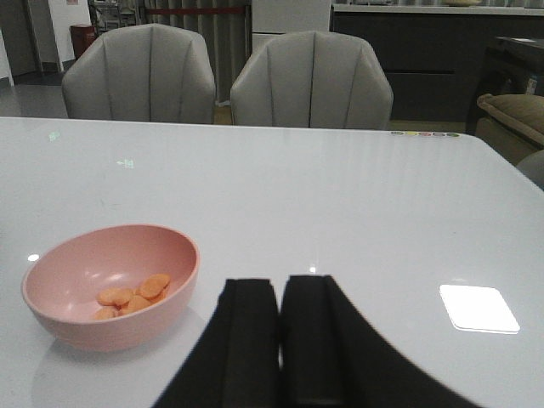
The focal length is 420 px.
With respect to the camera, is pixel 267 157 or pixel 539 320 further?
pixel 267 157

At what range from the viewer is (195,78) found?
48.87 inches

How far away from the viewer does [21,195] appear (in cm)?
58.8

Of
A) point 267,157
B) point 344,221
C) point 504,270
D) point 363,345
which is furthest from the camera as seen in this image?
point 267,157

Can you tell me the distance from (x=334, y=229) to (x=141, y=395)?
0.947 feet

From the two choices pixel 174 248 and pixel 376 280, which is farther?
pixel 376 280

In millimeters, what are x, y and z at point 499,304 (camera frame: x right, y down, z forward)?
(213, 103, 392)

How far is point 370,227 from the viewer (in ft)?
1.70

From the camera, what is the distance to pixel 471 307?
15.31 inches

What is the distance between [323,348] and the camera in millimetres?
91

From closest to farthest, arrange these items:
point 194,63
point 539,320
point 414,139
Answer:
point 539,320
point 414,139
point 194,63

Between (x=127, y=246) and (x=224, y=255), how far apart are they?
0.346ft

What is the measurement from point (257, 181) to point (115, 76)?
88.6 cm

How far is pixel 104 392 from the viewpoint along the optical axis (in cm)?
30.1

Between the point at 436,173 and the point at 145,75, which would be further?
the point at 145,75

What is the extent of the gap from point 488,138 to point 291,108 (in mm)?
688

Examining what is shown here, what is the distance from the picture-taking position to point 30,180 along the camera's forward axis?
63.3cm

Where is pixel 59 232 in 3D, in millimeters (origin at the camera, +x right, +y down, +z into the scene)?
(-248, 46, 499)

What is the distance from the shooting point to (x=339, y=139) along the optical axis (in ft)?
2.70

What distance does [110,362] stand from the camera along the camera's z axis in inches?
12.77

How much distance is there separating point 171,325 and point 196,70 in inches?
39.96

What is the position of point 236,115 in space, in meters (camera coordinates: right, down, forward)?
(-0.095, -0.227, 1.205)

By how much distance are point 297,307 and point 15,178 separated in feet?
2.18
